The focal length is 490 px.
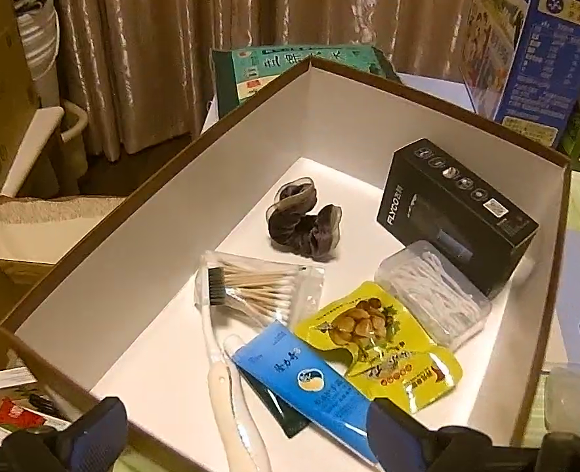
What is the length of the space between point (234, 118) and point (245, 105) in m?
0.015

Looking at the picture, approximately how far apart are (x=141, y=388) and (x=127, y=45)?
1.387 m

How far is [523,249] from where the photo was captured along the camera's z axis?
0.346 m

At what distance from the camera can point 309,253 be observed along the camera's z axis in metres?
0.403

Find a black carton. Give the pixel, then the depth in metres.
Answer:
[456,215], 0.360 metres

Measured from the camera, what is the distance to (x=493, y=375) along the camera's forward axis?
1.001 ft

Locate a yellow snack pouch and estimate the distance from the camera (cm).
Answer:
(377, 346), 32.8 cm

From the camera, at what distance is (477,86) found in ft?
1.961

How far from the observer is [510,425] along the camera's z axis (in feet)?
0.679

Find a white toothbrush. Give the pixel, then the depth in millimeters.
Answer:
[236, 426], 299 millimeters

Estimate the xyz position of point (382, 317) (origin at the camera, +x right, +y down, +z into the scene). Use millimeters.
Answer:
(69, 59, 355)

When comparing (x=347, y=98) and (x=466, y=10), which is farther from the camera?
(x=466, y=10)

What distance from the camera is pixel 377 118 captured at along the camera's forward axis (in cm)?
42.5

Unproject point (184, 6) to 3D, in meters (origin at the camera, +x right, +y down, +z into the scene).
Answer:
(-0.304, -0.709, 1.351)

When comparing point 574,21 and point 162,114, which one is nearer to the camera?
point 574,21

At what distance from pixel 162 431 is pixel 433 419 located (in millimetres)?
185

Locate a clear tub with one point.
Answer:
(433, 287)

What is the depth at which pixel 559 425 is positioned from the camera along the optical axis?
307 mm

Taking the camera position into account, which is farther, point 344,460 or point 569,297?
point 569,297

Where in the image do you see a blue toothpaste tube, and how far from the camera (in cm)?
[305, 386], 30.4 cm

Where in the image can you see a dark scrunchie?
(305,218)

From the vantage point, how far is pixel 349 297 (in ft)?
1.222

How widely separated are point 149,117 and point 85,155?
265 millimetres
